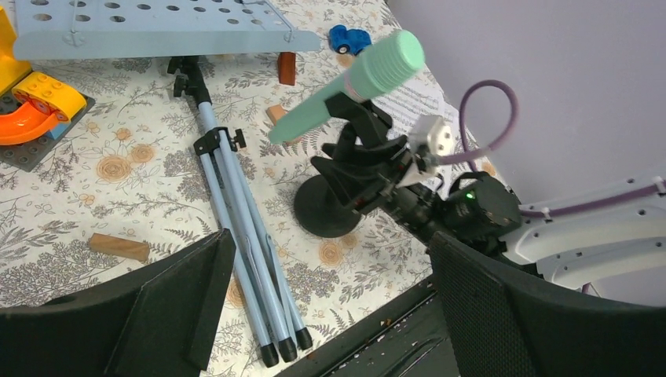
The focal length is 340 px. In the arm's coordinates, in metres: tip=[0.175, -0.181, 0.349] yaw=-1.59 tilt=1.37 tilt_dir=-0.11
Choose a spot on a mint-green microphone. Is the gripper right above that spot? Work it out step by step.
Mint-green microphone: at (389, 62)
Spot straight below the gripper: (222, 318)
Offset right in the picture ~ 0.069 m
Offset up in the picture ~ 0.173 m
Picture right, in the arm's axes = (cos(yaw), sin(yaw)) = (cos(-1.59), sin(-1.59)) = (-0.019, -1.000)
Picture up, in the arm's axes = (-sin(yaw), cos(yaw)) = (1.000, -0.019)
Move = offset right * picture right + offset up * picture up = 0.069 * (-0.019, -1.000) + 0.173 * (1.000, -0.019) = (0.172, -0.072) m
Goal = tip + move = (0.175, -0.181) + (0.172, -0.072) = (0.347, -0.253) m
Distance to move = sqrt(0.172**2 + (-0.072)**2) = 0.186 m
Lined up (within 0.02 m)? 0.186 >= 0.02, so no
